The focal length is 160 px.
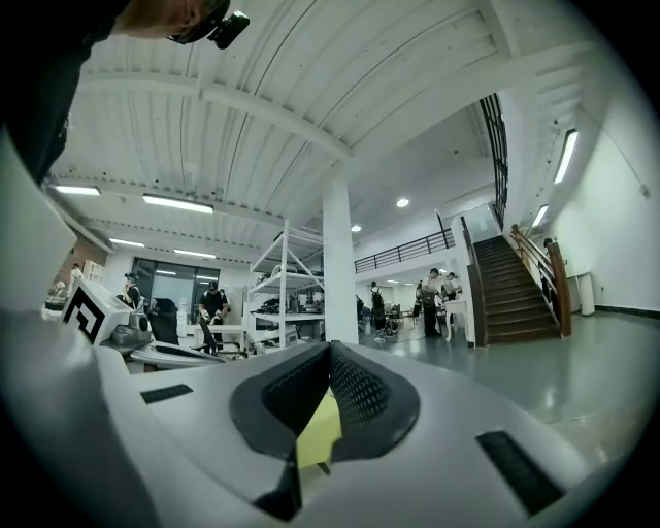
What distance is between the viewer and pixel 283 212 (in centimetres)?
294.2

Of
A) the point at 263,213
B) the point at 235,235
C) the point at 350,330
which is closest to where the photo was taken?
the point at 350,330

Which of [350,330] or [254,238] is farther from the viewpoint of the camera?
[254,238]

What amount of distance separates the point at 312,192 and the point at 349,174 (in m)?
0.813

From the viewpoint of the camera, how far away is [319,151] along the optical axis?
1.685 m

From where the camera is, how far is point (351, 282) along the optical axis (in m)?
1.584

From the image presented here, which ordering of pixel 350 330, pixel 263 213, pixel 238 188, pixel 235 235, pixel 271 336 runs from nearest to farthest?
1. pixel 350 330
2. pixel 271 336
3. pixel 238 188
4. pixel 263 213
5. pixel 235 235

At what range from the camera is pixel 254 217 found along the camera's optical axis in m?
2.737

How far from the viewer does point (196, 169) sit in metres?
1.626

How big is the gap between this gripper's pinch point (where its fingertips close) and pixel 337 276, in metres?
1.415

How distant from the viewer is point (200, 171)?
5.506 feet

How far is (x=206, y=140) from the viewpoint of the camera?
127.1 centimetres

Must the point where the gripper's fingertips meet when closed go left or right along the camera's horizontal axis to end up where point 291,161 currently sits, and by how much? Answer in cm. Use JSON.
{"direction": "left", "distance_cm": 50.3}

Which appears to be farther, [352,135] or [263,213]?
[263,213]

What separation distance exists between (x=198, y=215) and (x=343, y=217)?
10.333 ft

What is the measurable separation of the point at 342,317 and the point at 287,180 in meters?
2.066

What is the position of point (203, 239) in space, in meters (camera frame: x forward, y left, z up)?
(3.755, 3.629, 0.756)

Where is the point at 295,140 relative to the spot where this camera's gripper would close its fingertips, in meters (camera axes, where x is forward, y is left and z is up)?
(1.420, 0.396, 1.527)

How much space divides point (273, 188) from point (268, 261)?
3.901ft

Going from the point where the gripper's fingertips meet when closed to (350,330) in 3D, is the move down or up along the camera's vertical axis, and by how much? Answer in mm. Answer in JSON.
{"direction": "down", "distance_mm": 569}

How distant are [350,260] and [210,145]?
2.216 metres

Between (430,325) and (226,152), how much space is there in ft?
15.582

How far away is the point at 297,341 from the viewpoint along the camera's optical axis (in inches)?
79.08

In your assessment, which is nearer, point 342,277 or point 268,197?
point 342,277

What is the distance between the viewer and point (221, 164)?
166.7cm

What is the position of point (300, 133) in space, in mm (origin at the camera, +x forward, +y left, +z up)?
(1257, 287, 1308)

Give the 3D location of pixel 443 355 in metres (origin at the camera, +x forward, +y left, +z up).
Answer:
(1.739, -1.614, -1.264)
